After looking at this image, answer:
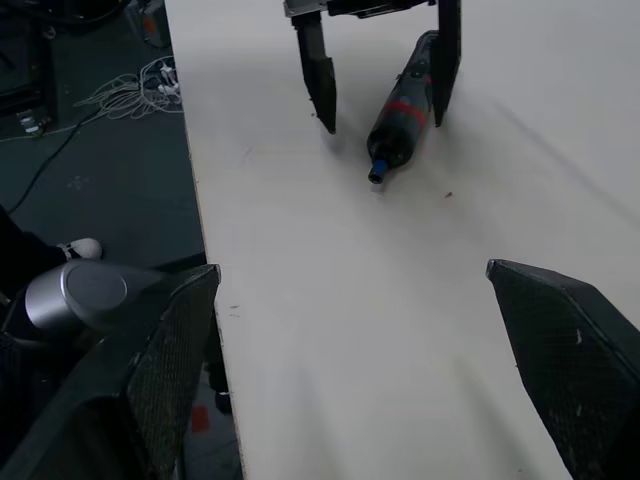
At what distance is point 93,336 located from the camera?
382 millimetres

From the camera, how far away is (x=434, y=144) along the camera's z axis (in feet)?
0.968

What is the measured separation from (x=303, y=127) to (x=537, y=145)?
177mm

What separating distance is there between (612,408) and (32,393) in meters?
0.425

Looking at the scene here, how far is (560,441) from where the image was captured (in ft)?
0.237

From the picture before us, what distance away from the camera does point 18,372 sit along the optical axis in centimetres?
33.8

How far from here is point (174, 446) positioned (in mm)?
73

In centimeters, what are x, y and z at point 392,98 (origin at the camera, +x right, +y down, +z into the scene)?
(5.5, -10.3, 28.6)

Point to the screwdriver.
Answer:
[404, 109]

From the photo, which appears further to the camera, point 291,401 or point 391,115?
point 391,115

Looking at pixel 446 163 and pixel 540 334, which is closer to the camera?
pixel 540 334

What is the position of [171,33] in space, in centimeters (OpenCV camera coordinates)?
(-15.4, -21.9, 41.3)

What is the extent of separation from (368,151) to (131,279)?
288 millimetres

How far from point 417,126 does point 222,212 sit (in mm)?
150

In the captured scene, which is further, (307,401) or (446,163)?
(446,163)

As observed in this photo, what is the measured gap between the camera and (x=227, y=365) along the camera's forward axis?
0.216 m

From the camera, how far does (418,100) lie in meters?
0.279

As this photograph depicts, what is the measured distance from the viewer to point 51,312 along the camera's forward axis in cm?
35.9
